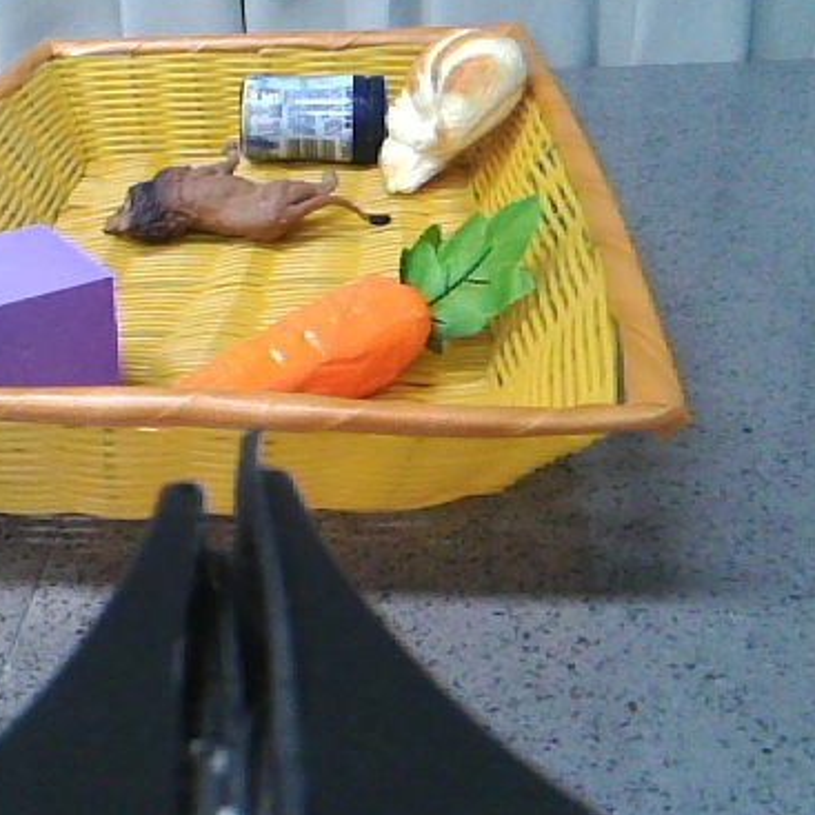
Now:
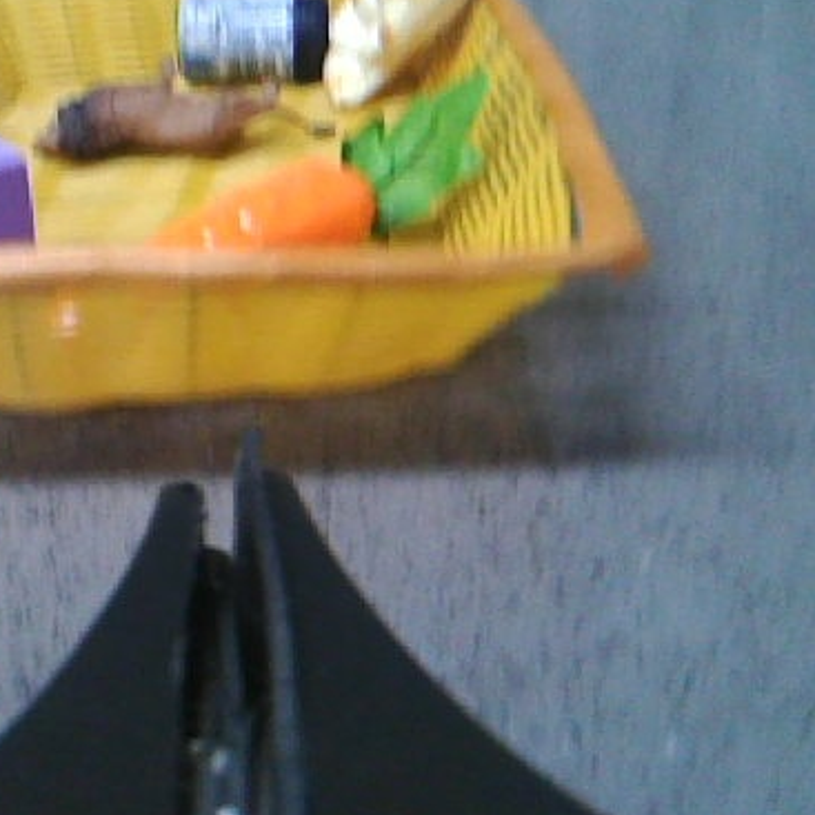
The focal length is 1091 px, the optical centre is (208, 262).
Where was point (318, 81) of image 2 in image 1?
[374, 165]
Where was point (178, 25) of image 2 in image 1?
[242, 106]
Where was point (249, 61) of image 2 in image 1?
[308, 142]
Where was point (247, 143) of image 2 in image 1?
[306, 229]
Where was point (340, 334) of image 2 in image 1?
[401, 475]
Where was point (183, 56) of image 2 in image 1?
[245, 136]
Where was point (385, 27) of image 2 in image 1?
[441, 123]
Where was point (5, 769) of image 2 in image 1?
on the gripper
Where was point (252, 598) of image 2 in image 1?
on the gripper
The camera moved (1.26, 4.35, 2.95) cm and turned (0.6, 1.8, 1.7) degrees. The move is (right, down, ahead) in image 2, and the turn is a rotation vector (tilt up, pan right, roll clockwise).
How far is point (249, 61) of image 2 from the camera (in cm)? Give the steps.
Same point in image 1: (308, 142)
Lens distortion: small
Without the rotation = (308, 142) rotated by (-0.6, -1.8, -1.7) degrees = (270, 151)
Parallax in y = 151 - 61 = 90 px
Pixels from centre = 151 - 262 = -111 px
Depth = (focal length * move down - pixels from centre * move ahead) / parallax = (1091 * 4.35 - (-111) * 2.95) / 90 = (4745.85 - (-327.45)) / 90 = 5073.3 / 90 = 56.4 cm
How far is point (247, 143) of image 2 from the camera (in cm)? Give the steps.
Same point in image 1: (306, 229)
Lens distortion: small
Without the rotation = (306, 229) rotated by (-0.6, -1.8, -1.7) degrees = (271, 238)
Parallax in y = 238 - 143 = 95 px
Pixels from centre = 238 - 262 = -24 px
Depth = (focal length * move down - pixels from centre * move ahead) / parallax = (1091 * 4.35 - (-24) * 2.95) / 95 = (4745.85 - (-70.8)) / 95 = 4816.65 / 95 = 50.7 cm
